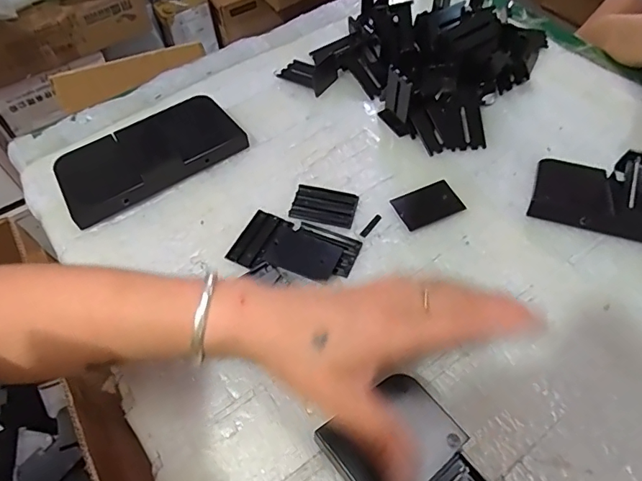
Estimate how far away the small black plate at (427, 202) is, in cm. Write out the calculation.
Endpoints: (399, 216), (455, 194)
Actual size: about 5.3 cm
Size in pixels = sqrt((455 - 399)^2 + (216 - 194)^2) = 60 px
Focal length: about 470 px
Distance = focal length * actual size / size in pixels = 470 * 5.3 / 60 = 41.5 cm
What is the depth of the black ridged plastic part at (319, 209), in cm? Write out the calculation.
Endpoints: (293, 200), (355, 213)
Actual size: about 5.5 cm
Size in pixels = sqrt((355 - 293)^2 + (213 - 200)^2) = 63 px
Distance = focal length * actual size / size in pixels = 470 * 5.5 / 63 = 41.0 cm
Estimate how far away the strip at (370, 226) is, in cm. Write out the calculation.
Endpoints: (380, 215), (361, 237)
Actual size: about 2.5 cm
Size in pixels = sqrt((380 - 361)^2 + (237 - 215)^2) = 29 px
Distance = focal length * actual size / size in pixels = 470 * 2.5 / 29 = 40.5 cm
